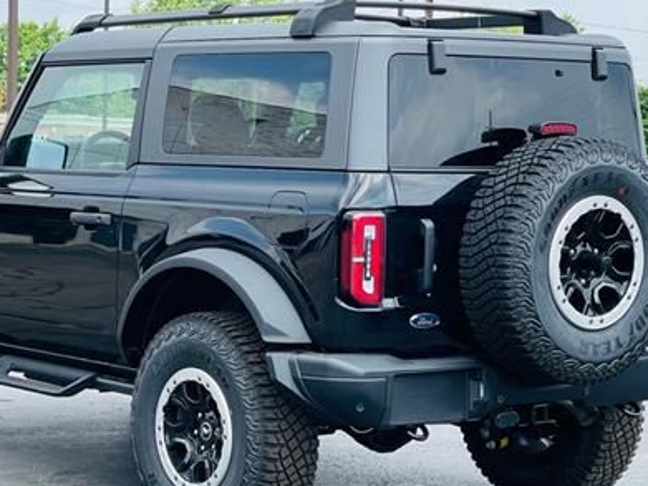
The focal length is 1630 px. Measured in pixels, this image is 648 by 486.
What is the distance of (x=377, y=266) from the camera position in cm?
585

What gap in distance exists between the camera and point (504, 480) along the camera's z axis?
7367 millimetres

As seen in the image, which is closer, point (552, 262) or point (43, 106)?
point (552, 262)

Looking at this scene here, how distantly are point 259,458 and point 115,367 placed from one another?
1294 millimetres

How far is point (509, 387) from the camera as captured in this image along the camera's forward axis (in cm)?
606

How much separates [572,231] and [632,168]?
0.34 meters

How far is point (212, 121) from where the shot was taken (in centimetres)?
667

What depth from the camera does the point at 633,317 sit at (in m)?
6.08

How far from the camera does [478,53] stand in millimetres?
6348

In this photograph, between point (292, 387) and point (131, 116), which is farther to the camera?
point (131, 116)

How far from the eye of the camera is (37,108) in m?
7.65

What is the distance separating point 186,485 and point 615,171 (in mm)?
2005

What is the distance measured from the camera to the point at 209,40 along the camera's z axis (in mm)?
6779

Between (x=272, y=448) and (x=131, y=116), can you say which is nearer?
(x=272, y=448)

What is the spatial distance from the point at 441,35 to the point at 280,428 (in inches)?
64.1

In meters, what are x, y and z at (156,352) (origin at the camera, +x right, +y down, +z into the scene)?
(-0.66, 0.43, 6.39)

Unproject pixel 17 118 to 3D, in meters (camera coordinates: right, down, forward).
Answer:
(-1.45, -0.59, 7.73)

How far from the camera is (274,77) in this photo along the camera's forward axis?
21.1ft

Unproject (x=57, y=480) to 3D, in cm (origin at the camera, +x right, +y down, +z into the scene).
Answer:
(-123, 110, 750)

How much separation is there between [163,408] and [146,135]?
48.5 inches

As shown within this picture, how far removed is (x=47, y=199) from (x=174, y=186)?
912mm
